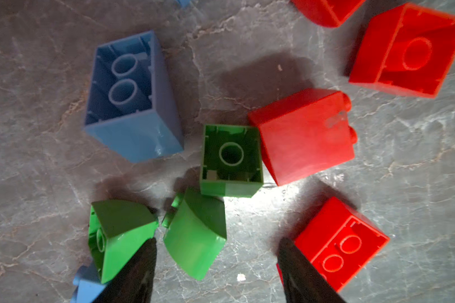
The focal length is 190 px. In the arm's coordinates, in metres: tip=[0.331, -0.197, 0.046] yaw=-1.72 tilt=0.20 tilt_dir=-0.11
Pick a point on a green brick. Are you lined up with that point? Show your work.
Green brick: pixel (195, 236)
Going straight down, the gripper lands at: (215, 236)
Error right in the image ≈ -0.012 m
Error up in the image ≈ -0.002 m
Image right, in the arm's axes = (cos(yaw), sin(yaw)) = (cos(-1.72), sin(-1.72)) = (-0.149, -0.989)
Image up, in the arm's axes = (-sin(yaw), cos(yaw)) = (0.989, -0.149)
Move = error right × image right + error up × image up = -0.012 × (-0.149, -0.989) + (-0.002) × (0.989, -0.149) = (0.000, 0.012) m
New position = tip + move = (0.331, -0.197) + (0.000, 0.012) = (0.331, -0.185) m
Distance to move = √(0.000² + 0.012²) = 0.012 m
Lined up (within 0.02 m)? 0.012 < 0.02, so yes
